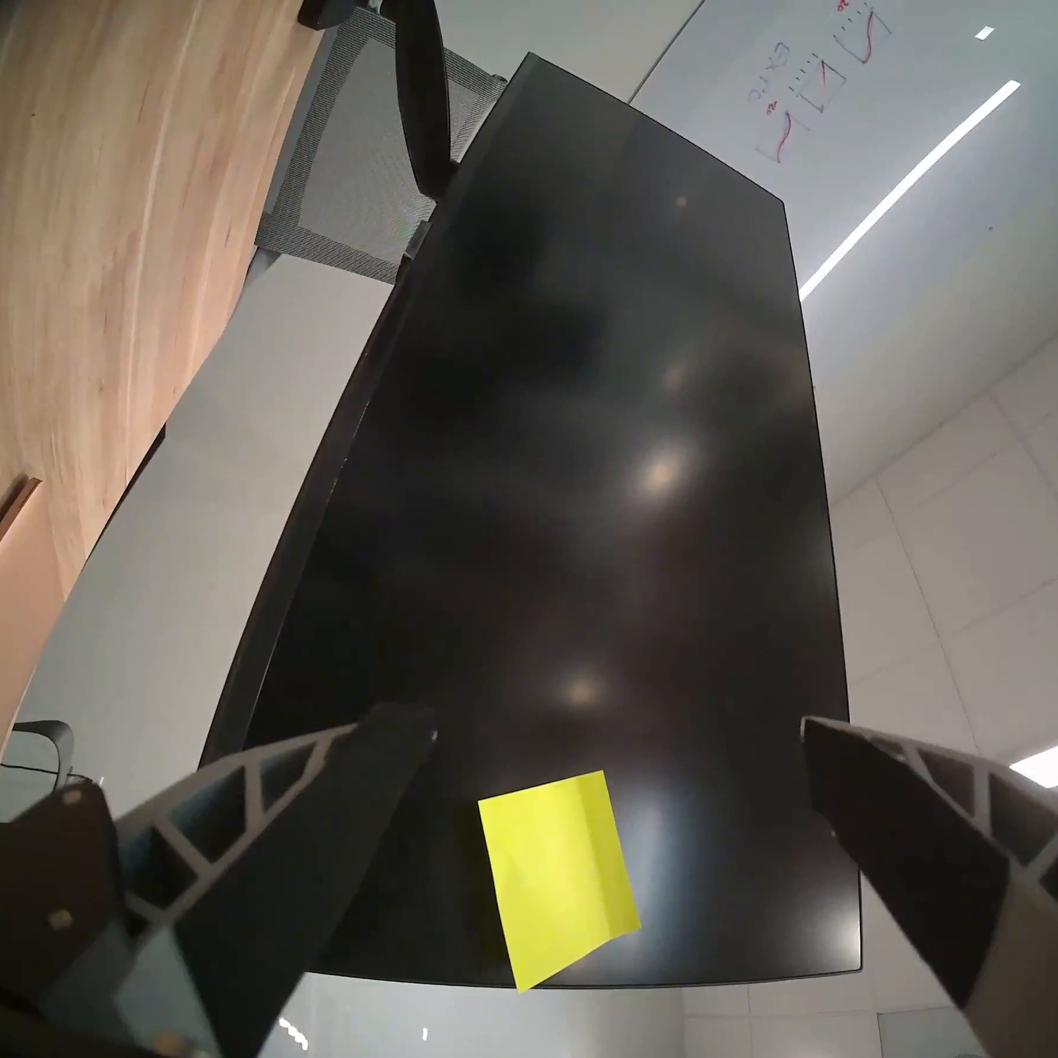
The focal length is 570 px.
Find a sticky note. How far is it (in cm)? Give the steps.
Location: (553, 835)
Opposite edges: (537, 787), (579, 958)
Size in the image = sqrt((579 - 537)**2 + (958 - 787)**2) = 176 px
Real size ~ 7.6 cm
Depth = focal length * real size / size in the image = 570 * 7.6 / 176 = 24.6 cm
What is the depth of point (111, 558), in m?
1.991
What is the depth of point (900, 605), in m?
2.248
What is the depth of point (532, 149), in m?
0.472
